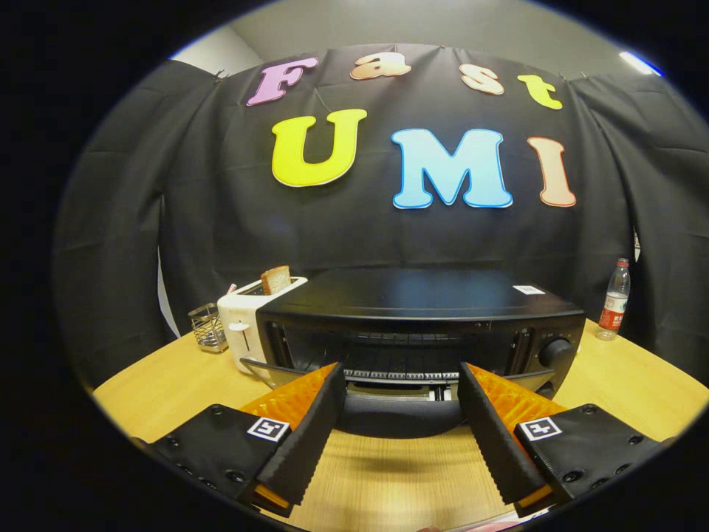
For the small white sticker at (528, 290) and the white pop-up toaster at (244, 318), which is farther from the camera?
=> the white pop-up toaster
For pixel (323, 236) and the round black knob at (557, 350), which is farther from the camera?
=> pixel (323, 236)
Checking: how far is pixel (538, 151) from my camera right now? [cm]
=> around 50.1 cm
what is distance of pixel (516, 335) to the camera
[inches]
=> around 6.4 in
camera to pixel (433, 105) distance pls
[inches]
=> around 21.8 in
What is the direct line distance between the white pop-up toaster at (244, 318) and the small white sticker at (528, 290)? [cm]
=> around 39.4 cm
